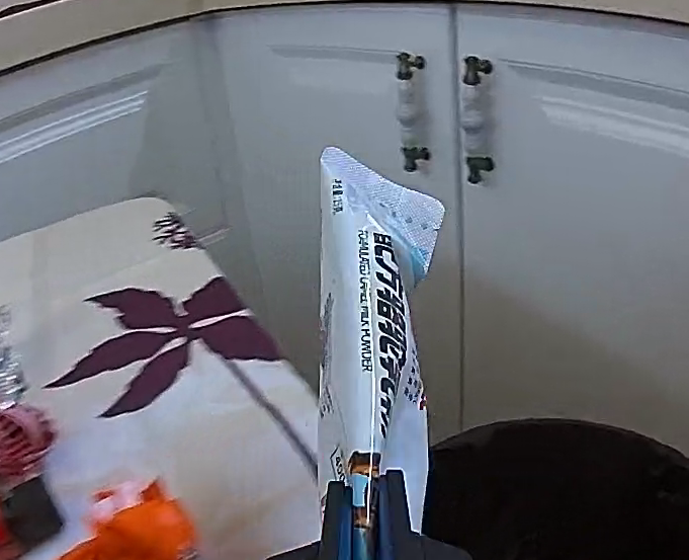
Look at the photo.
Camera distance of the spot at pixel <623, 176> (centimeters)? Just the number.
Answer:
46.1
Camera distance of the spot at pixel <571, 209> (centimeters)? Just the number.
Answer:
51.1
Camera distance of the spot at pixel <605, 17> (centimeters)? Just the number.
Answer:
41.0
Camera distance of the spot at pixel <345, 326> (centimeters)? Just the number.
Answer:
13.8
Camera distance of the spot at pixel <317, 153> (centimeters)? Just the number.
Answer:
74.1
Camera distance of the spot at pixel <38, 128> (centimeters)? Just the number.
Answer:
66.8
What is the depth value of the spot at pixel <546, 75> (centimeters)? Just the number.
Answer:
47.6
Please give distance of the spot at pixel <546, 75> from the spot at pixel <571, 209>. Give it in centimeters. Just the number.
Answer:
11.7
